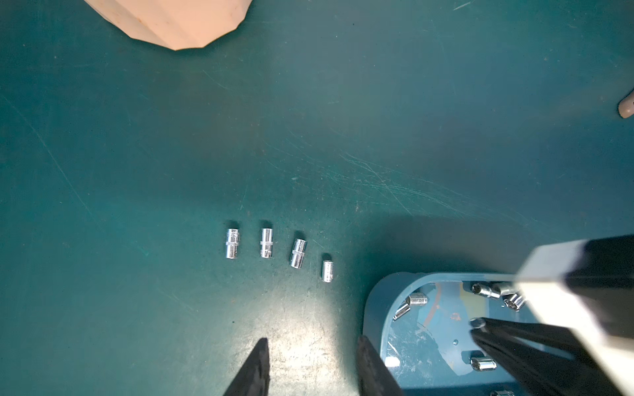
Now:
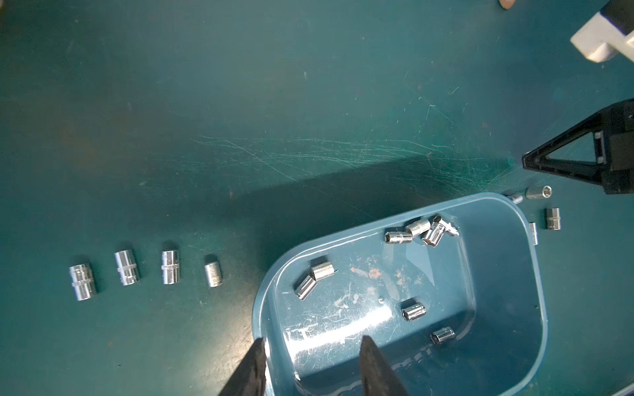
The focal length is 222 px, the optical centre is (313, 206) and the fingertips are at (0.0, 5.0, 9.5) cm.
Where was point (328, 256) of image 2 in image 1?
[421, 288]
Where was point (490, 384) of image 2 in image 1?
out of view
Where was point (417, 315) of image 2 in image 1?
[486, 368]
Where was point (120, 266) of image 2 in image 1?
[264, 240]
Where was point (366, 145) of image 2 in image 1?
[474, 201]
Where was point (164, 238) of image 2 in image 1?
[297, 227]
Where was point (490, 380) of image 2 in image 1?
out of view
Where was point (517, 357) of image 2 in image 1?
out of view
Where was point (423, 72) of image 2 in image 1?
[538, 152]
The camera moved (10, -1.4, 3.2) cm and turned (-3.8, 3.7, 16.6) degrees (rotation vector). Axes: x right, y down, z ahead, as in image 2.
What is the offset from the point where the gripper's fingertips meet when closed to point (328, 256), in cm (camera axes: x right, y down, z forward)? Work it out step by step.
Same point in image 1: (421, 288)
Lens distortion: small
Corrected for the turn = (421, 288) rotated by (3.8, -3.7, -16.6) degrees = (418, 239)
Shift in x = 418 - 328 = 90 px
Pixels from centre = 418 - 313 = 105 px
Depth = (focal length * move right - pixels from centre * move ahead) / shift = (222 * 10 - 105 * 3.2) / 90 = (2220 - 336) / 90 = 1884 / 90 = 20.9 cm
Right of the camera ≈ 1.3 cm
Down from the camera ≈ 4.4 cm
Offset = (right, down, depth) - fingertips = (1.3, 4.4, 20.9) - (0.0, 5.0, 9.5) = (1.3, -0.6, 11.4) cm
Would closing now pinch that exact spot? no
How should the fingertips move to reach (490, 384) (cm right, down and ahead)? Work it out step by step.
Same point in image 1: out of view, so can't triangulate
Depth ≈ 19.8 cm
Right of the camera ≈ 15.9 cm
Down from the camera ≈ 14.9 cm
Offset = (right, down, depth) - fingertips = (15.9, 14.9, 19.8) - (0.0, 5.0, 9.5) = (15.9, 9.9, 10.3) cm
Would closing now pinch that exact spot? no
